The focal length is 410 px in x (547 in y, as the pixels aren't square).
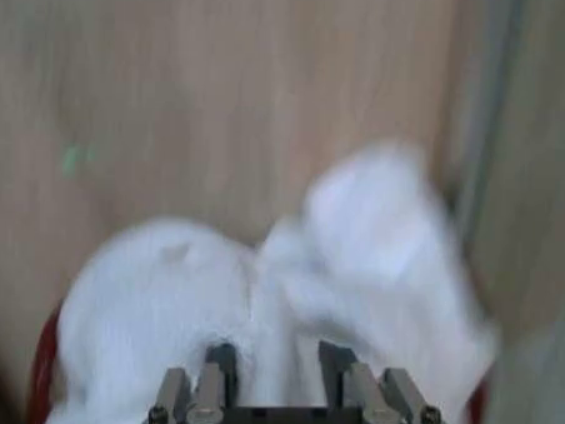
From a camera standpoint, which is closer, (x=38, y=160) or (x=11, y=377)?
(x=38, y=160)

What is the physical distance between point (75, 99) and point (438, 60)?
0.305 meters

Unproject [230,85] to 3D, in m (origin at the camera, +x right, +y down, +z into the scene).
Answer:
(-0.043, -0.078, 0.331)

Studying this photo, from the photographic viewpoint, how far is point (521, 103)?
35.3cm

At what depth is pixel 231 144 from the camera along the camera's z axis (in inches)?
13.86

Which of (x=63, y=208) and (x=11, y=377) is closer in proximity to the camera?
(x=63, y=208)

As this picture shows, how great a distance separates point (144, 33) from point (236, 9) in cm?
7.1

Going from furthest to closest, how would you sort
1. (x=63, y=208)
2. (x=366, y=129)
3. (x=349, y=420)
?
(x=366, y=129), (x=63, y=208), (x=349, y=420)

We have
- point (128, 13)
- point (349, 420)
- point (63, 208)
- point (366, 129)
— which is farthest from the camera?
point (366, 129)

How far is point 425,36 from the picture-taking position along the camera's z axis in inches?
13.93

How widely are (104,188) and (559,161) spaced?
15.73 inches

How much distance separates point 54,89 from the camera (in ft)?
0.965

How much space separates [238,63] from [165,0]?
6.5 cm

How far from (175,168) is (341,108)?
6.03 inches

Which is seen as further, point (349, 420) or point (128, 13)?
point (128, 13)

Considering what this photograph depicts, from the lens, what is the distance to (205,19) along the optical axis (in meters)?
0.305

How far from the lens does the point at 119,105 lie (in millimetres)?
313

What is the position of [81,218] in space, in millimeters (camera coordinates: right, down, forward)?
(-177, 4, 342)

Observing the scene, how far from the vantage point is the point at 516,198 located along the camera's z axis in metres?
0.388

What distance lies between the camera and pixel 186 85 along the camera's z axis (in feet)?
1.054

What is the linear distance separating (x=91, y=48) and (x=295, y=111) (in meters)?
0.167

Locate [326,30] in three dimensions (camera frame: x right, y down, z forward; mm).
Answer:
(36, -111, 333)

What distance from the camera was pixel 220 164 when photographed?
357mm
